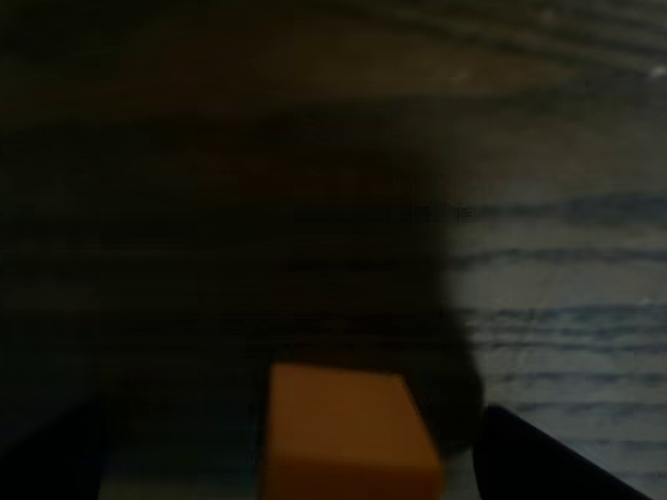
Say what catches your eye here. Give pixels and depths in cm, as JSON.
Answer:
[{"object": "brown wooden tabletop", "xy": [629, 253], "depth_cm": 9.6}, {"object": "small orange cube", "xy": [349, 450], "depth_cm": 6.9}]

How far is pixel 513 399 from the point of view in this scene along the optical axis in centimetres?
10.2

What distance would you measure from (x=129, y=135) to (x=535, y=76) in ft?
0.224

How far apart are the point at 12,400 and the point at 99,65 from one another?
6.6 centimetres

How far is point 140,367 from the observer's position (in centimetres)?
9.1

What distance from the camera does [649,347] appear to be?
0.102m

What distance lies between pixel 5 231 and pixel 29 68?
2.8 cm

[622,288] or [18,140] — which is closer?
[18,140]

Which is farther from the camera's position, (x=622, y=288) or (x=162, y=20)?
(x=622, y=288)

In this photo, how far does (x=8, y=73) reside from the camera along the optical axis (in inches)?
2.93

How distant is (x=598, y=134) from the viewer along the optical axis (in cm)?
8.9

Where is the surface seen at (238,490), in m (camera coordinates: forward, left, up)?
(0.101, 0.020, -0.051)

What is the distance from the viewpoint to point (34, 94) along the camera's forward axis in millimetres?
76

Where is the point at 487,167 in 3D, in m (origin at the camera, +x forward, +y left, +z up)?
(0.088, -0.026, 0.014)

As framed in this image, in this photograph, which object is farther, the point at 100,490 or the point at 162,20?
the point at 100,490

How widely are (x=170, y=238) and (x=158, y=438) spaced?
4.2 centimetres

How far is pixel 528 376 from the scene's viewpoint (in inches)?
3.97

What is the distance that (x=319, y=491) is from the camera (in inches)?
2.64
